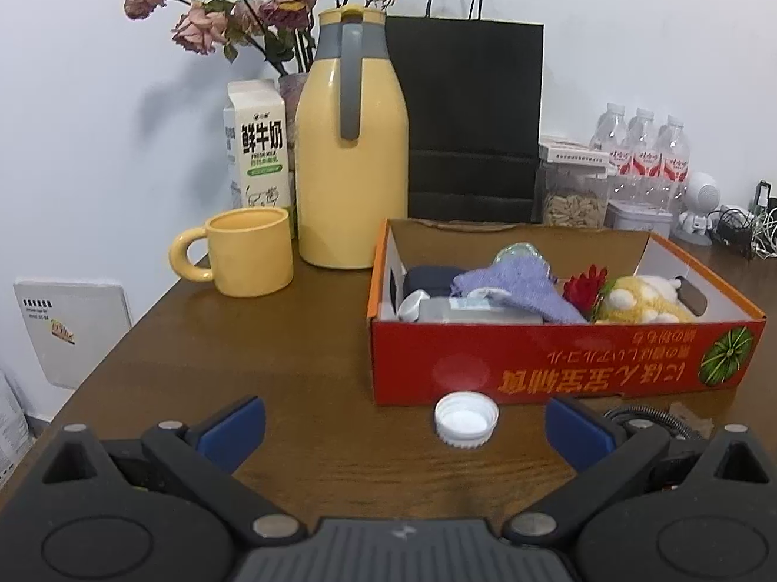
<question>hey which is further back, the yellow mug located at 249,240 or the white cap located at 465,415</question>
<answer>the yellow mug</answer>
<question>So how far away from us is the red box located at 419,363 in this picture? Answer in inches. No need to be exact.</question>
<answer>11 inches</answer>
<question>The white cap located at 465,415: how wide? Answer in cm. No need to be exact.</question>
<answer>4 centimeters</answer>
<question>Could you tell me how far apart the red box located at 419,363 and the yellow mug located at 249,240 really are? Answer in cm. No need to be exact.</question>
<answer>24 centimeters</answer>
